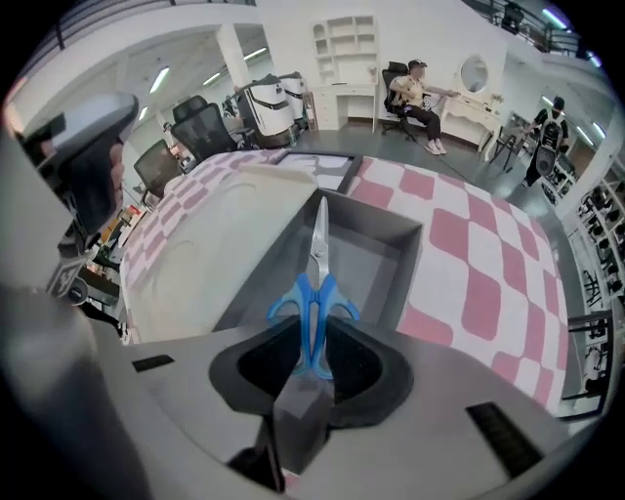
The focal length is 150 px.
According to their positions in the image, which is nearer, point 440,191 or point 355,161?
point 440,191

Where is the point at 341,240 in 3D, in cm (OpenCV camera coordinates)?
(3.5, -0.5, 19.1)

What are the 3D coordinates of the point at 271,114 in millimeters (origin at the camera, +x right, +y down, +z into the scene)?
(-599, -1839, 1650)

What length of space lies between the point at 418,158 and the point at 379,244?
2.023m

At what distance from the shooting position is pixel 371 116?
208.8 cm

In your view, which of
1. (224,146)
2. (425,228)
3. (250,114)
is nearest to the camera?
(425,228)

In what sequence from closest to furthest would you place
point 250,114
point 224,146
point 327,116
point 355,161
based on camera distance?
point 355,161, point 224,146, point 250,114, point 327,116

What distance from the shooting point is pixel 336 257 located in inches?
7.17

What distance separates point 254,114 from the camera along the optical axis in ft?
5.364

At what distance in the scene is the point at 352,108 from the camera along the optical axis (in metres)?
2.098

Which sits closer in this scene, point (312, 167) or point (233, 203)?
point (233, 203)

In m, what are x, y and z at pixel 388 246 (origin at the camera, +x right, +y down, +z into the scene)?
(0.093, 0.002, 0.175)

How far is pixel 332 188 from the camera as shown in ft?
0.808

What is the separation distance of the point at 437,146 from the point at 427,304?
2.402 meters

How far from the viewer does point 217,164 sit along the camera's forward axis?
0.429m

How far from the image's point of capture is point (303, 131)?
2.284 m

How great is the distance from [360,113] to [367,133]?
69.5 centimetres

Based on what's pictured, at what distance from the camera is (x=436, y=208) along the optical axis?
0.647ft

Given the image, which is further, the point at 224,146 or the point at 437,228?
the point at 224,146

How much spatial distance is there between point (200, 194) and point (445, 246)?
1.759 ft

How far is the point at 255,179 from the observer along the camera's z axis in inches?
7.21

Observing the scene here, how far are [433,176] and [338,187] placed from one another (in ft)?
0.663

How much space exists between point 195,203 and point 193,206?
1.1 cm
